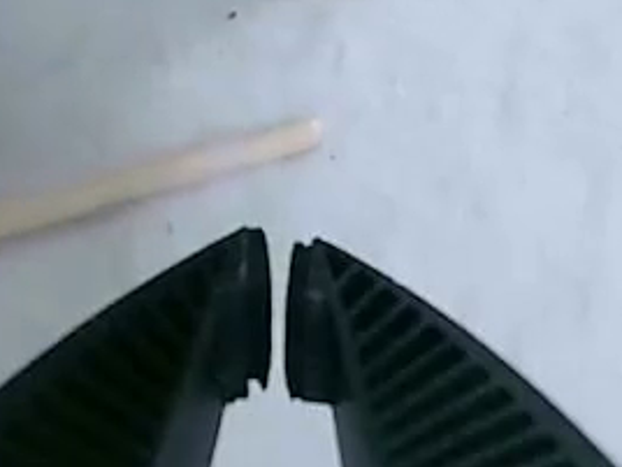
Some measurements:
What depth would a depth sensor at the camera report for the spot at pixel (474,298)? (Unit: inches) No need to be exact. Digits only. 8
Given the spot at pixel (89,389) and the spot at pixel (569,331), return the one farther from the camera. spot at pixel (569,331)
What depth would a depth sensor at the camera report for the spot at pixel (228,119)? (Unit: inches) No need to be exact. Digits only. 8
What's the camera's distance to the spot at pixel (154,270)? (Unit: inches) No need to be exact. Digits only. 8
